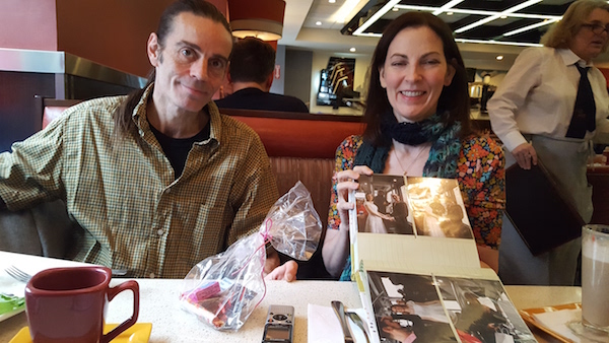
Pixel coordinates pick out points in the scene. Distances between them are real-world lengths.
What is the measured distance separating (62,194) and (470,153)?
1.22 metres

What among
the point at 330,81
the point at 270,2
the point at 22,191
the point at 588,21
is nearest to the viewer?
the point at 22,191

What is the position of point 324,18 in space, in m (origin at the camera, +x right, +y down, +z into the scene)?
(0.43, -3.29, 8.88)

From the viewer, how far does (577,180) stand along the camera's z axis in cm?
217

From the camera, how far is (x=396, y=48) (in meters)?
1.22

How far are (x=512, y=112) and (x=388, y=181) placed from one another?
1566mm

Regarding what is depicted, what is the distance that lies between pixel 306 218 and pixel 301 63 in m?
12.2

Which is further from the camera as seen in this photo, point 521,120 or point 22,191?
point 521,120

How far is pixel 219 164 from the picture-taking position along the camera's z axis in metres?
1.28

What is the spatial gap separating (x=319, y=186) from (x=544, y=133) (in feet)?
4.24

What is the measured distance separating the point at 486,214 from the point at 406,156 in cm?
29

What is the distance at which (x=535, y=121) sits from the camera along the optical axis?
216cm

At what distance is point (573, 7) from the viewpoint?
6.93ft

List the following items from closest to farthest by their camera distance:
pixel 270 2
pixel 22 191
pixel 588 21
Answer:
pixel 22 191 < pixel 588 21 < pixel 270 2

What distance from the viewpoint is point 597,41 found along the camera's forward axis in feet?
6.87

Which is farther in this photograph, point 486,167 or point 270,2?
point 270,2

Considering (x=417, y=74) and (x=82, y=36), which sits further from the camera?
(x=82, y=36)

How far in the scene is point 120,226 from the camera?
3.99ft

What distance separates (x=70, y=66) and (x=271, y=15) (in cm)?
364

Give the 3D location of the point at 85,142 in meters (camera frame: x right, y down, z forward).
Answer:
(-0.65, -0.09, 1.23)

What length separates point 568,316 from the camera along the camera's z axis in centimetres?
73

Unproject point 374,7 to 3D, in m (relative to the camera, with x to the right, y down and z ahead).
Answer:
(1.07, -2.51, 6.32)

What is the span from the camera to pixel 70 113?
4.17ft
